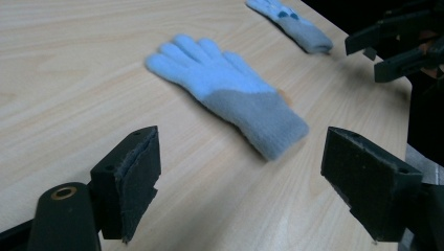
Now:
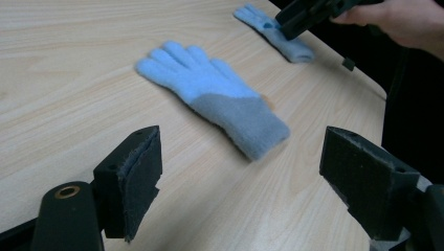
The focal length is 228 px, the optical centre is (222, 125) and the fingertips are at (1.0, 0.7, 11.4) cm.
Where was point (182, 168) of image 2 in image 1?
[195, 170]
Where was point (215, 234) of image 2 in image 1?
[230, 241]
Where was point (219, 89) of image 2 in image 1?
[233, 84]
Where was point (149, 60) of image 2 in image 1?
[159, 55]
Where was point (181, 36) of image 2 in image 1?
[192, 28]
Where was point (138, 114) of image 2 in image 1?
[149, 113]
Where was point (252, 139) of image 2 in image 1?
[269, 138]
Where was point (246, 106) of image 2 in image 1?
[262, 102]
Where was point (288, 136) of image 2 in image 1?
[307, 133]
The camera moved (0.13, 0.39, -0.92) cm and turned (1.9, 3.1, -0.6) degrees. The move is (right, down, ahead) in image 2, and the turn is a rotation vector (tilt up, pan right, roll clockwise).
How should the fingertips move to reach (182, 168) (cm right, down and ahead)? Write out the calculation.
Match in image 1: (195, 170)
Lens distortion: small
Corrected for the turn = (195, 170) rotated by (-1.9, -3.1, 0.6) degrees = (182, 178)
Shift in y = 178 − 168 = 10 px
Pixels from centre = 178 − 125 = 53 px
Depth = (focal length × move down − pixels from centre × move ahead) ÷ shift = (228 × 0.39 − 53 × (-0.92)) ÷ 10 = (88.92 − (-48.76)) ÷ 10 = 137.68 ÷ 10 = 13.8 cm
Right of the camera = (x − centre x) × depth ÷ focal length = (182 − 222) × 13.8 ÷ 228 = -2.4 cm
Down from the camera = (y − centre y) × depth ÷ focal length = (168 − 125) × 13.8 ÷ 228 = 2.6 cm
From the fingertips = (right, down, depth) − fingertips = (-2.4, 2.6, 13.8) − (1.0, 0.7, 11.4) = (-3.4, 1.9, 2.4) cm
Is that point where the fingertips would close? no
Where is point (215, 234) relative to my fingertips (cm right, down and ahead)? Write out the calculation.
Match in image 1: (230, 241)
Lens distortion: small
Corrected for the turn = (230, 241) rotated by (-1.9, -3.1, 0.6) degrees = (216, 251)
Shift in y = 251 − 234 = 17 px
Pixels from centre = 251 − 125 = 126 px
Depth = (focal length × move down − pixels from centre × move ahead) ÷ shift = (228 × 0.39 − 126 × (-0.92)) ÷ 17 = (88.92 − (-115.92)) ÷ 17 = 204.84 ÷ 17 = 12.0 cm
Right of the camera = (x − centre x) × depth ÷ focal length = (215 − 222) × 12.0 ÷ 228 = -0.4 cm
Down from the camera = (y − centre y) × depth ÷ focal length = (234 − 125) × 12.0 ÷ 228 = 5.7 cm
From the fingertips = (right, down, depth) − fingertips = (-0.4, 5.7, 12.0) − (1.0, 0.7, 11.4) = (-1.4, 5.0, 0.6) cm
Is that point where the fingertips would close? no
